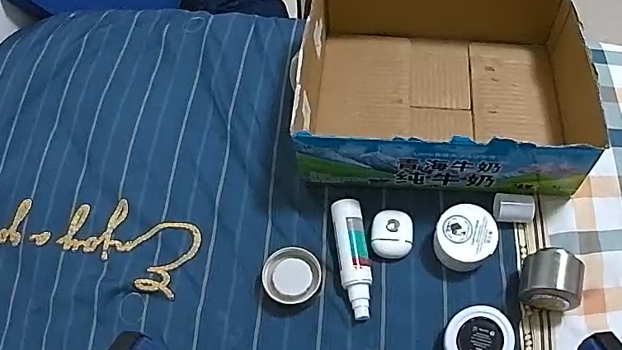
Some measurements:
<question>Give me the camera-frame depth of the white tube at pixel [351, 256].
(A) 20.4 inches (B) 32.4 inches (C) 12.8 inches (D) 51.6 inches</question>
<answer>A</answer>
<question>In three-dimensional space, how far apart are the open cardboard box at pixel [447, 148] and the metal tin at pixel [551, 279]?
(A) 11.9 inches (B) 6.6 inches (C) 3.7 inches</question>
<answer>B</answer>
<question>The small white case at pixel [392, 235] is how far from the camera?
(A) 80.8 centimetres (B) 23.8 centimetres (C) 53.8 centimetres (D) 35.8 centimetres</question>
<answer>C</answer>
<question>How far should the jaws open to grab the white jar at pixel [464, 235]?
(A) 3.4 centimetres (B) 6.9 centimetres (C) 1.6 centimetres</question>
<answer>B</answer>
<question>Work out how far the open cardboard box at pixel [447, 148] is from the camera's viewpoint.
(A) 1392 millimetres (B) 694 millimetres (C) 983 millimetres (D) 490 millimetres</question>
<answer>D</answer>
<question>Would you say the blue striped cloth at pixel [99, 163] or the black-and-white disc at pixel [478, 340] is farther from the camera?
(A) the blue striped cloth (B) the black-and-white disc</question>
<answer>A</answer>
